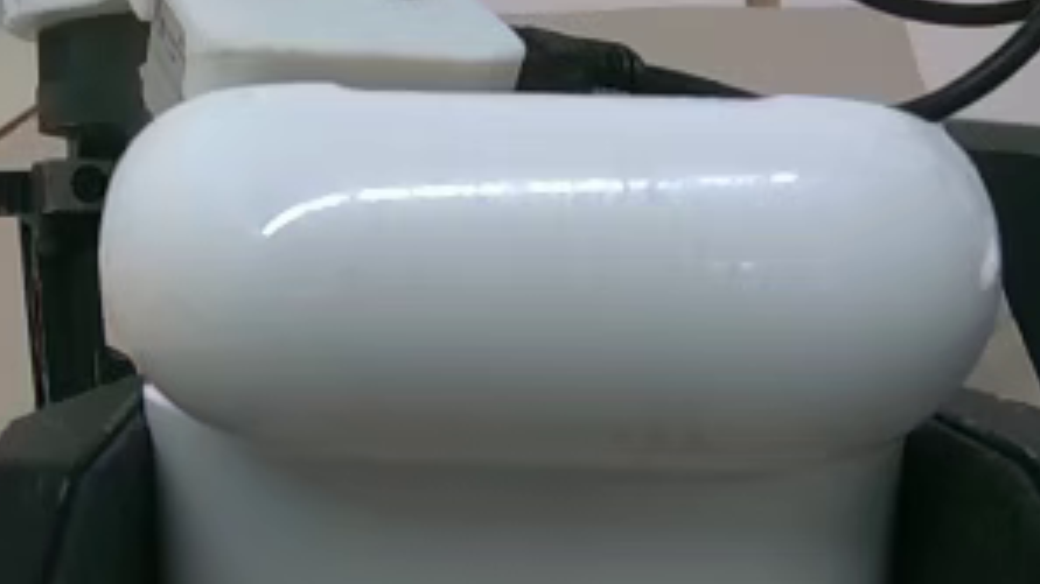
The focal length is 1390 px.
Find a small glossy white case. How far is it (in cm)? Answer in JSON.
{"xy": [548, 449], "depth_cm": 8.1}
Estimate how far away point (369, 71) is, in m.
0.173
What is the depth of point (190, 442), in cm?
8.8
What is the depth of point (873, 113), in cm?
8.2
